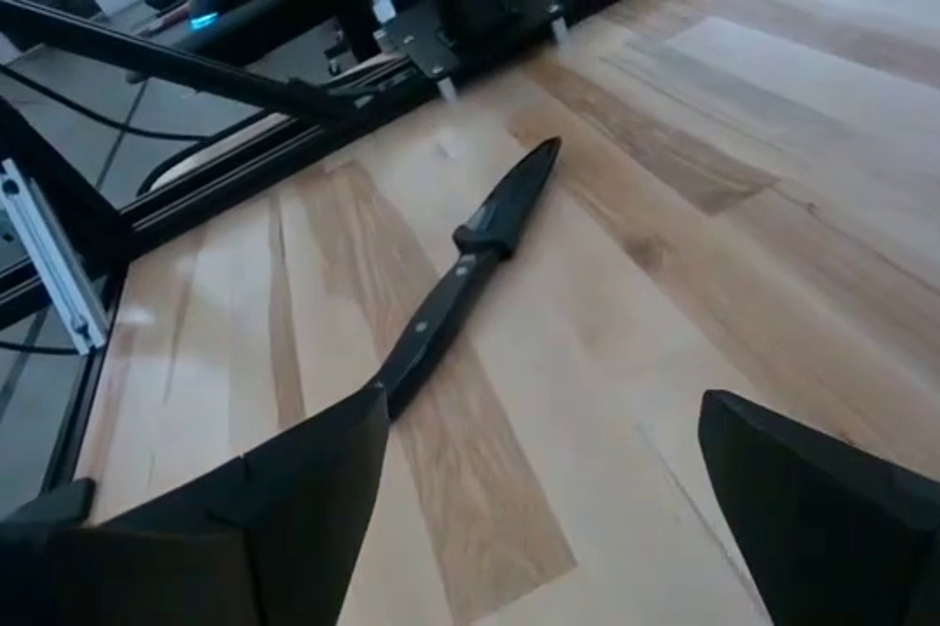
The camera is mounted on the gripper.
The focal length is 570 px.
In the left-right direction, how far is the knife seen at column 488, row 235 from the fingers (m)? Left: 0.013 meters
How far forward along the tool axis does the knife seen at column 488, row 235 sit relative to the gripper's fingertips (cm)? 19.6 centimeters
